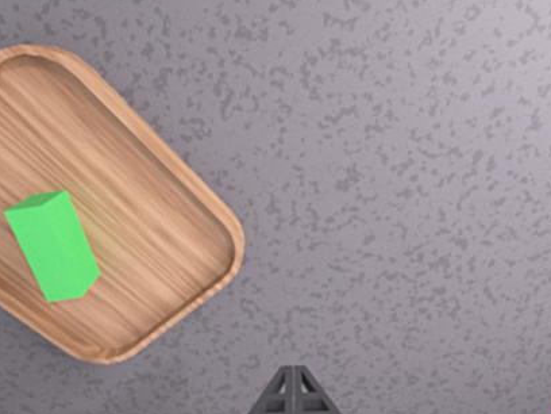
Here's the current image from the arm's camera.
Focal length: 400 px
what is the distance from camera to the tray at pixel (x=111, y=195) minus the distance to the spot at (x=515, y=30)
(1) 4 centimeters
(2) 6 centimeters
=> 1
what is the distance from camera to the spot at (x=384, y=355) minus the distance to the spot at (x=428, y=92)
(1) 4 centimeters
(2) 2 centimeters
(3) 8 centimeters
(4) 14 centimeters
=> 3
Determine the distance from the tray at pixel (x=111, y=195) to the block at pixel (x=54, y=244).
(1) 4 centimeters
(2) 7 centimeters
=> 1
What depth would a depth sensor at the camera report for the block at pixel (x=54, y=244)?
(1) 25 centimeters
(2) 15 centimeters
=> 1
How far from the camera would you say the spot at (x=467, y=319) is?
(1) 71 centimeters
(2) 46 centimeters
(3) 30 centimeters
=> 3
